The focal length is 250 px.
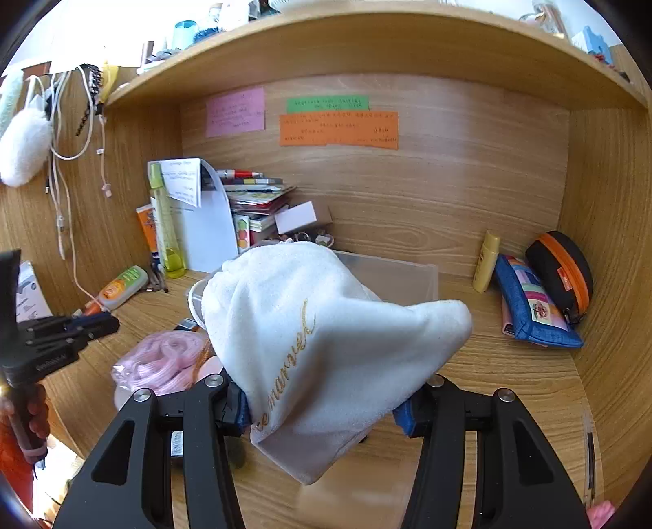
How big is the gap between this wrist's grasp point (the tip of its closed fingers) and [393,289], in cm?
21.7

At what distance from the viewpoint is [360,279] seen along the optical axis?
0.337 m

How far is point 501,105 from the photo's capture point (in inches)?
10.05

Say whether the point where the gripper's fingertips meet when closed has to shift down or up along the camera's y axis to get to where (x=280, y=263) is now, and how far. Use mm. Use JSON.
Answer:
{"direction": "up", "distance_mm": 39}

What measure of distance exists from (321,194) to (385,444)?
0.392 meters

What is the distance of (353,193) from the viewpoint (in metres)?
0.415

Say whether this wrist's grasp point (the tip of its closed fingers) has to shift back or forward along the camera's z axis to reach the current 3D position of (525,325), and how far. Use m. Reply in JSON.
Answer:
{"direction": "forward", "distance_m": 0.089}

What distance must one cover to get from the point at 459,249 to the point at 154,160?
24.63 inches

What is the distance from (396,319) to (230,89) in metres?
0.516

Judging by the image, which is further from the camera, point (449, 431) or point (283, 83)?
point (283, 83)

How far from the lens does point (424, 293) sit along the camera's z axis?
0.308 m

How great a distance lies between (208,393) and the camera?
0.232ft

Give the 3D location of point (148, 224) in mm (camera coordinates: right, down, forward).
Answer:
(-348, -92, 414)

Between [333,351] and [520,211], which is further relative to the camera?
[520,211]

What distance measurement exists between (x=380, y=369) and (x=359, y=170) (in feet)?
1.253

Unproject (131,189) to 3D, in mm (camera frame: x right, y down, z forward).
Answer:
(-376, -161, 372)

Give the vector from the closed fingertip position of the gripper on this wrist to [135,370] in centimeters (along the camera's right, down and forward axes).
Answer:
(-16.5, 5.1, 3.4)

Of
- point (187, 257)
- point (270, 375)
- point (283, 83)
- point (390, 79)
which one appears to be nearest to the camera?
point (270, 375)

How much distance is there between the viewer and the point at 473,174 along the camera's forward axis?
331mm

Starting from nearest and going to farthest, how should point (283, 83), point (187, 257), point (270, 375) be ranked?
point (270, 375)
point (283, 83)
point (187, 257)

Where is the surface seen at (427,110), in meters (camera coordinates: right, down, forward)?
(0.165, -0.249, 0.309)

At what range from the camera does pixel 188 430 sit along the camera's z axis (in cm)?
5.3

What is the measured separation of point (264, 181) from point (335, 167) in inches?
4.88

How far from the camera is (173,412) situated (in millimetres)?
62

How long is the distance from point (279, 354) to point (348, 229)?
0.393 m

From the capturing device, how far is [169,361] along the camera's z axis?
0.609 feet

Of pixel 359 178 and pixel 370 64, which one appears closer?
pixel 370 64
